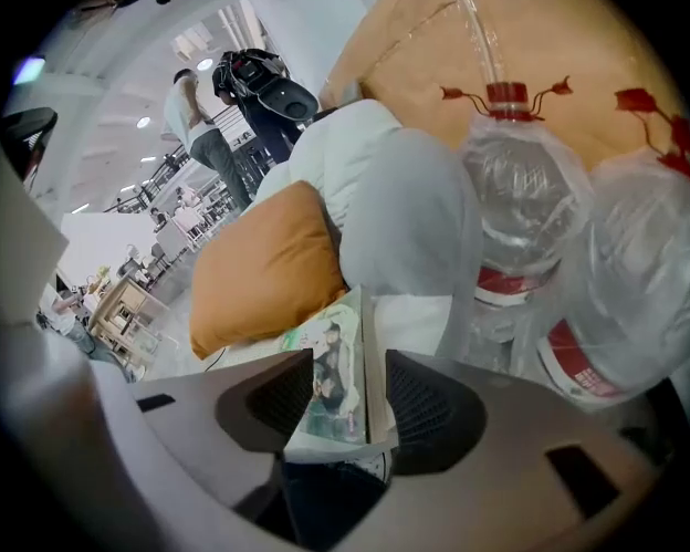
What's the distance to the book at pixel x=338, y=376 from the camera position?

14.0 cm

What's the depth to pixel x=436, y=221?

13.6 cm

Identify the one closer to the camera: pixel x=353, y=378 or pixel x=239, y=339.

pixel x=353, y=378

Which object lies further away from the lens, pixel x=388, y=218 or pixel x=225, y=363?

pixel x=225, y=363

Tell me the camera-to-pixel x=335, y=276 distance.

28.8 cm

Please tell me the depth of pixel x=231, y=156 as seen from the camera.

107.0 cm

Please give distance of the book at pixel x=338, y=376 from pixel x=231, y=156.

173.0 cm

